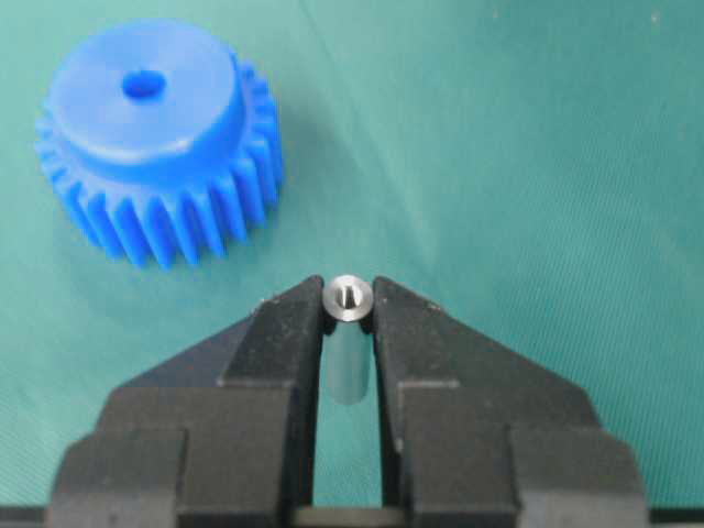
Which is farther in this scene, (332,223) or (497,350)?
(332,223)

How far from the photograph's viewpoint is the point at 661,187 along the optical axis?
25.9 centimetres

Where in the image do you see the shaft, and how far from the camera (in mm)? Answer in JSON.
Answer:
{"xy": [349, 294], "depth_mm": 143}

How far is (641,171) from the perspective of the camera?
0.865 ft

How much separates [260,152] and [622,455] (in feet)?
0.57

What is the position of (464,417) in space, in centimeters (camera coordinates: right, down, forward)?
(1.4, 1.8, 8.8)

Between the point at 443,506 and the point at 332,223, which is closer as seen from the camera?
the point at 443,506

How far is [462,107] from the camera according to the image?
28.2 cm

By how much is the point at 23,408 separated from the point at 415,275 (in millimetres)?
131

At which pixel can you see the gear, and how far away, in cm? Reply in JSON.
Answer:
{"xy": [154, 143], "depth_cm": 21.7}

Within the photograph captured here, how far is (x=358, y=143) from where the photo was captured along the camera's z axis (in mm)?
273

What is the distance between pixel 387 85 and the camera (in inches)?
11.38

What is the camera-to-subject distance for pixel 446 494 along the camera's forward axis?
80 millimetres

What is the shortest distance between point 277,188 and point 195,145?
0.05 metres

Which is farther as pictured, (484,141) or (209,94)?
(484,141)

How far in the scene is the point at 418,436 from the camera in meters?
0.09

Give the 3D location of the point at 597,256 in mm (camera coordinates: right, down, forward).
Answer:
(85, -6, 244)

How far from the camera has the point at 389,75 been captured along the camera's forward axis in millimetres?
292
